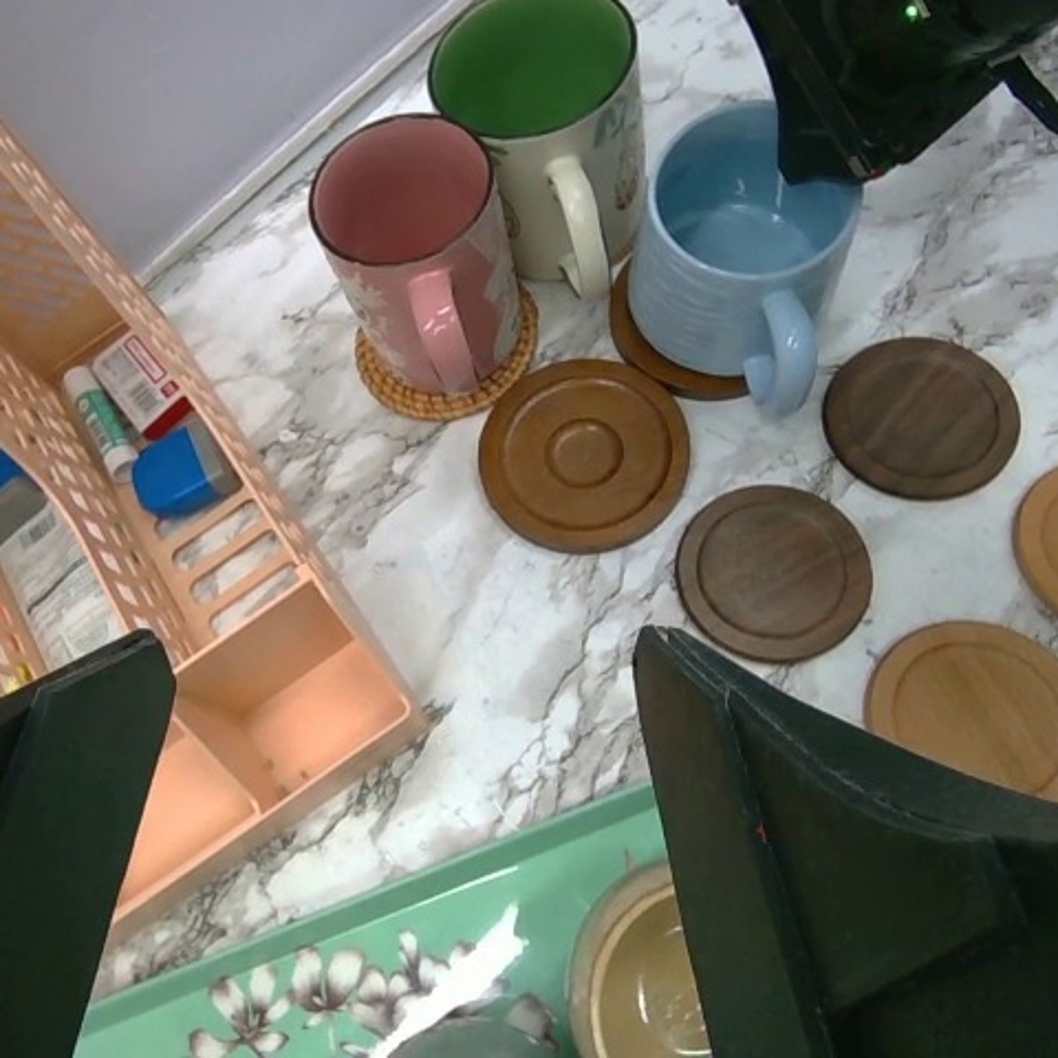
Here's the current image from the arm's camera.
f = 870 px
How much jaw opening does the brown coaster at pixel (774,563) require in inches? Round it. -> 3
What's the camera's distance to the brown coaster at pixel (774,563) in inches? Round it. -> 16
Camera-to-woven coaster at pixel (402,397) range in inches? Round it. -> 19
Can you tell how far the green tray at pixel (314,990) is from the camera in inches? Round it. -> 15
